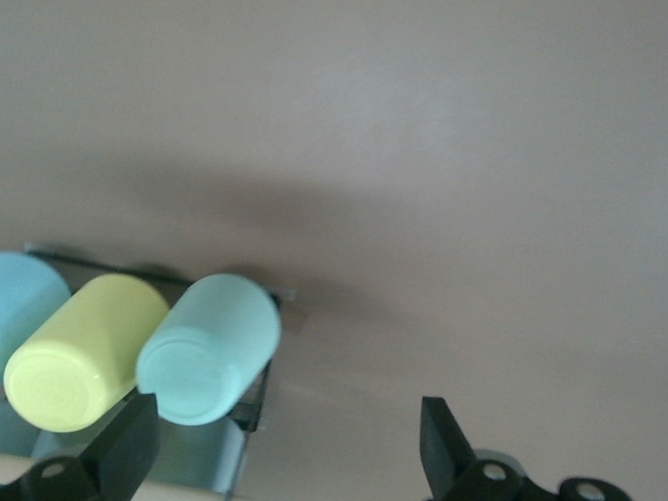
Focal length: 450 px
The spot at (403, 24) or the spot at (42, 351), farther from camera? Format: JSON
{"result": "spot at (403, 24)"}
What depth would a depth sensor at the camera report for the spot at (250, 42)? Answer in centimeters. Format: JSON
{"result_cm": 35}
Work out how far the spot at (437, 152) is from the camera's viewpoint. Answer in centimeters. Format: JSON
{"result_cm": 37}
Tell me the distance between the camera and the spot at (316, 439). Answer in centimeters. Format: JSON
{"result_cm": 43}
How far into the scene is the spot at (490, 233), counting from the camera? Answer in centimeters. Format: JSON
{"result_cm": 39}
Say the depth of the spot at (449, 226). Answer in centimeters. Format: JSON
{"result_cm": 39}
